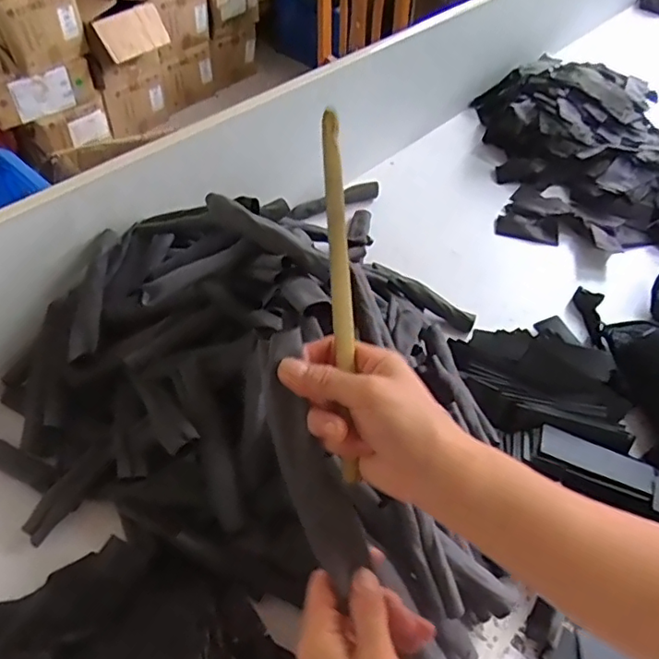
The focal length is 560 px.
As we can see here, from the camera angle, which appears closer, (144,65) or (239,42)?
(144,65)

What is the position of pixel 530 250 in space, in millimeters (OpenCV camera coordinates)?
(378, -149, 1054)

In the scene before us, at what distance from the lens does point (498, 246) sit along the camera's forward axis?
106.8cm

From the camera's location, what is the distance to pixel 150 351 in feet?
2.071

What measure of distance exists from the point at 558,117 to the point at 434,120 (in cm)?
35.3

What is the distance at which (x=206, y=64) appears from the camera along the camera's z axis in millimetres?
2553

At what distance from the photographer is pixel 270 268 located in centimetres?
59.2

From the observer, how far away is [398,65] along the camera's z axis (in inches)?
51.61

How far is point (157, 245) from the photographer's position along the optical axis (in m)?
0.784

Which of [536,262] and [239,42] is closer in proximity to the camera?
[536,262]

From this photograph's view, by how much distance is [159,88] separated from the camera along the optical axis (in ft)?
7.930

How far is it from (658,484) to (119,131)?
2.362 m

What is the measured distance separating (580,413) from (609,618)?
451 mm

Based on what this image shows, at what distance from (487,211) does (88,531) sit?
87.7 cm

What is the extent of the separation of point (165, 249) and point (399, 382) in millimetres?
538

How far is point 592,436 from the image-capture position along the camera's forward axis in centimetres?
74.9

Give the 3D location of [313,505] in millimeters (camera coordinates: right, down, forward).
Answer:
(-11, 116, 370)

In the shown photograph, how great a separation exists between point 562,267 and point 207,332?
711mm

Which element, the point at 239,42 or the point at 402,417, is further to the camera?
the point at 239,42

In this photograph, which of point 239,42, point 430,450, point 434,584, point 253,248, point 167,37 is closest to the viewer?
point 430,450

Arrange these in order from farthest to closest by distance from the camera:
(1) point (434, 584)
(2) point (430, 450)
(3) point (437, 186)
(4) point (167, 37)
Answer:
(4) point (167, 37)
(3) point (437, 186)
(1) point (434, 584)
(2) point (430, 450)

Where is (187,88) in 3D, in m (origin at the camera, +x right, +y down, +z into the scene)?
(-0.645, -1.099, 2.548)

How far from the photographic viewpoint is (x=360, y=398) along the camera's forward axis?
0.342 metres
